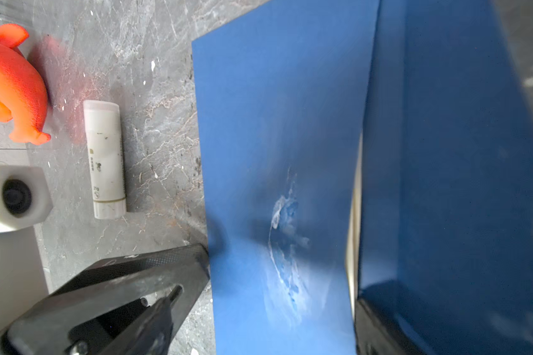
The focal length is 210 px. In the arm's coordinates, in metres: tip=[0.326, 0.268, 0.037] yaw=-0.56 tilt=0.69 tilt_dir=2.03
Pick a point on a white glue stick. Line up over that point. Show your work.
White glue stick: at (102, 113)
Going straight down, the gripper lands at: (287, 281)
Error right in the image ≈ -0.164 m
Error up in the image ≈ 0.096 m
Image right, in the arm's axes = (cos(yaw), sin(yaw)) = (cos(-0.56), sin(-0.56)) = (0.847, -0.531)
Image up, in the arm's axes = (-sin(yaw), cos(yaw)) = (0.531, 0.847)
Move = error right × image right + error up × image up = -0.164 × (0.847, -0.531) + 0.096 × (0.531, 0.847) = (-0.088, 0.168) m
Target = tip + move = (0.326, 0.268) + (-0.088, 0.168) = (0.238, 0.436) m
Length of the move = √((-0.088)² + 0.168²) = 0.190 m
Lined up before the move (within 0.02 m)? 0.190 ≥ 0.02, so no
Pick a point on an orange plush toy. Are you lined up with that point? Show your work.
Orange plush toy: at (9, 91)
Going straight down, the gripper lands at: (287, 281)
Error right in the image ≈ -0.374 m
Error up in the image ≈ 0.141 m
Image right, in the arm's axes = (cos(yaw), sin(yaw)) = (cos(-0.56), sin(-0.56)) = (0.847, -0.531)
Image up, in the arm's axes = (-sin(yaw), cos(yaw)) = (0.531, 0.847)
Move = error right × image right + error up × image up = -0.374 × (0.847, -0.531) + 0.141 × (0.531, 0.847) = (-0.242, 0.318) m
Target = tip + move = (0.326, 0.268) + (-0.242, 0.318) = (0.084, 0.586) m
Length of the move = √((-0.242)² + 0.318²) = 0.400 m
Lined up (within 0.02 m)? 0.400 ≥ 0.02, so no
